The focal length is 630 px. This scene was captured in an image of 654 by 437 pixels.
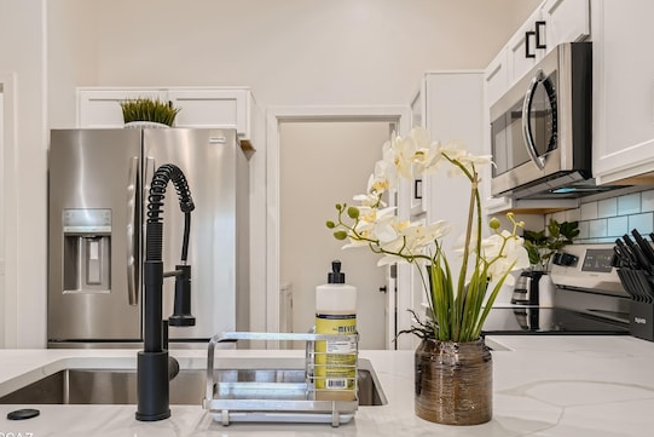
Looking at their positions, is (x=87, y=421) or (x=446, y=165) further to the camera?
(x=446, y=165)

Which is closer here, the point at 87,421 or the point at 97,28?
the point at 87,421

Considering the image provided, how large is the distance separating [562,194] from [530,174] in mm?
487

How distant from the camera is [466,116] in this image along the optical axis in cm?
316

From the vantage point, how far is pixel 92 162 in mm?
3060

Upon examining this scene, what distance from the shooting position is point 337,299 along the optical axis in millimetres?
1056

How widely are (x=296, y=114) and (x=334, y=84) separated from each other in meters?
0.30

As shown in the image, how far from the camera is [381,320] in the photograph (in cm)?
514

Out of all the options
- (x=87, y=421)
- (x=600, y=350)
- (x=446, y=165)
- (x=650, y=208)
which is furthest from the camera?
(x=446, y=165)

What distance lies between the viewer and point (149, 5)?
12.7ft

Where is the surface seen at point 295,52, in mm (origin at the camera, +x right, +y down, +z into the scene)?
(-193, -1017, 3869)

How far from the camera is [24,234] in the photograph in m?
3.12

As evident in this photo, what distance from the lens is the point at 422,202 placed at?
332 centimetres

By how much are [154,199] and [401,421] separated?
1.84 feet

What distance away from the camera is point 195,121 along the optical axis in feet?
11.4

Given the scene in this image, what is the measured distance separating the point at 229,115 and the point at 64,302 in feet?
4.22

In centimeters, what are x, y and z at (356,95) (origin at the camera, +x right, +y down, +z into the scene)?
(18, -76, 387)

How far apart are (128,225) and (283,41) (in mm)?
1565

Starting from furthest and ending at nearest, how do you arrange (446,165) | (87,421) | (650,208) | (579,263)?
(446,165) > (579,263) > (650,208) > (87,421)

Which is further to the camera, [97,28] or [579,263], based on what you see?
[97,28]

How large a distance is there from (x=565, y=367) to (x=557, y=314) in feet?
3.69

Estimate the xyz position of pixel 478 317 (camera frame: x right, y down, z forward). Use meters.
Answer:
(0.25, 0.16, 1.04)

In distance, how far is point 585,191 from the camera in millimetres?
2519
